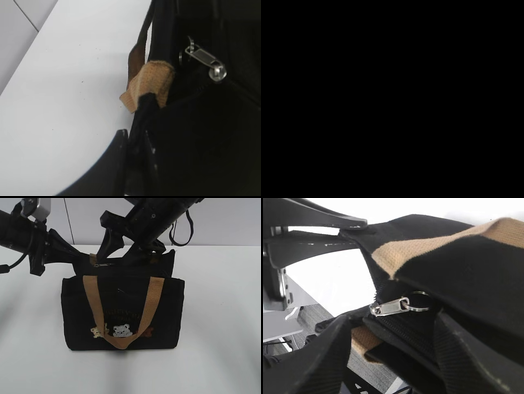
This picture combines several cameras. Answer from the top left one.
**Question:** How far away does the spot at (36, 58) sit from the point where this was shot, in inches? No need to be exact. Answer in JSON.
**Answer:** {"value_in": 19}

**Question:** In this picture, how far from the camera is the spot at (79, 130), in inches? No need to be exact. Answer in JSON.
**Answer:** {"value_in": 14}

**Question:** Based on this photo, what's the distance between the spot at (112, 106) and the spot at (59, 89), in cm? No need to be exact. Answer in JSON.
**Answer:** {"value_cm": 13}

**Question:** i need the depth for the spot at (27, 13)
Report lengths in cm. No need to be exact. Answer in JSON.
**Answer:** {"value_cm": 55}

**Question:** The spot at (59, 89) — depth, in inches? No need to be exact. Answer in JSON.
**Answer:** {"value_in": 16}

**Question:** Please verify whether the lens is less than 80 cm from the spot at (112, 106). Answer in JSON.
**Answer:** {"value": true}

